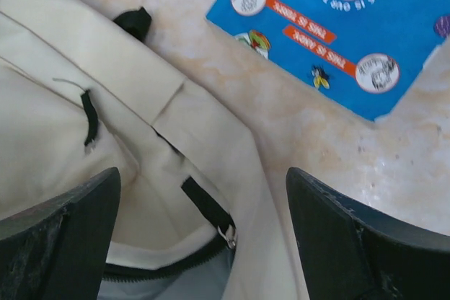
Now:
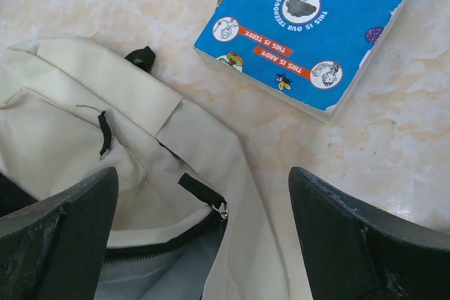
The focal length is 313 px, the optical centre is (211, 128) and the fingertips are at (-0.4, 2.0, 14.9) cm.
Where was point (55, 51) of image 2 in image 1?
[22, 6]
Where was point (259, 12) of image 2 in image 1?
out of view
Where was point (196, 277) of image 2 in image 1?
[204, 297]
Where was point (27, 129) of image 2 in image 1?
out of view
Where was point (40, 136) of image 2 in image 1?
[8, 114]
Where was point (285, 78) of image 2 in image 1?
[323, 73]
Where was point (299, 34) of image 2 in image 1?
[346, 14]
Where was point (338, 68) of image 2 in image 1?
[394, 66]
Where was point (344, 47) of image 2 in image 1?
[404, 39]
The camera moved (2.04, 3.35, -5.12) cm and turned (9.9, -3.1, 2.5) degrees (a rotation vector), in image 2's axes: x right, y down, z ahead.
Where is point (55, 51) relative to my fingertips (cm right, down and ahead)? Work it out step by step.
Same point in image 1: (22, 6)
Lens distortion: small
Corrected for the turn = (22, 6) rotated by (-9.9, 3.1, -2.5) degrees = (49, 75)
Disparity in y = 75 - 51 = 24 px
Pixels from centre = 75 - 128 = -53 px
Depth = (focal length · move down - pixels from centre · move ahead) / disparity = (313 · 3.35 - (-53) · (-5.12)) / 24 = (1048.55 - 271.36) / 24 = 777.19 / 24 = 32.4 cm
Right of the camera ≈ -16.3 cm
Down from the camera ≈ -8.1 cm
From the fingertips = (right, down, depth) - fingertips = (-16.3, -8.1, 32.4) - (-0.4, 2.0, 14.9) = (-15.9, -10.1, 17.5) cm
Would the fingertips close on that exact spot? no
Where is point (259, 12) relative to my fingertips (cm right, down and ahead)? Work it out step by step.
Same point in image 1: out of view, so can't triangulate
Depth by eye ≈ 25.7 cm
Right of the camera = (x - centre x) · depth / focal length = (259 - 211) · 25.7 / 313 = 3.9 cm
Down from the camera = (y - centre y) · depth / focal length = (12 - 128) · 25.7 / 313 = -9.5 cm
From the fingertips = (right, down, depth) - fingertips = (3.9, -9.5, 25.7) - (-0.4, 2.0, 14.9) = (4.3, -11.5, 10.8) cm
Would the fingertips close on that exact spot? no
